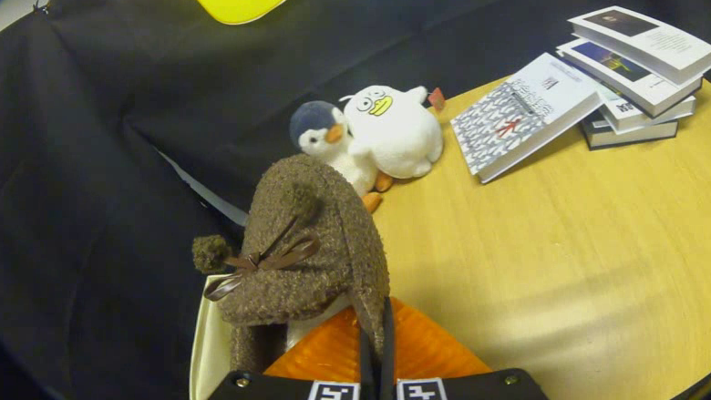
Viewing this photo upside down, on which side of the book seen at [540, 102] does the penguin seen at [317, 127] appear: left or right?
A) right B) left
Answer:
A
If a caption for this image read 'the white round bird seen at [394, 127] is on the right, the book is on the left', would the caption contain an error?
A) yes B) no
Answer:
A
